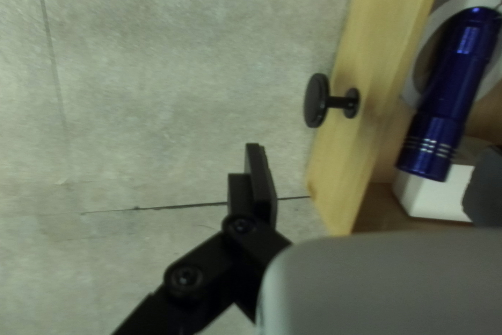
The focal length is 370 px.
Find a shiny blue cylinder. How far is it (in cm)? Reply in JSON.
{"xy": [475, 25], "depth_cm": 18.3}
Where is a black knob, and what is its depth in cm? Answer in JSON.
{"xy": [319, 102], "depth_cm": 19.5}
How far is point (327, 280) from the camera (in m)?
0.072
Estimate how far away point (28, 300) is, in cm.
30.1
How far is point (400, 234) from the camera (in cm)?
8.1
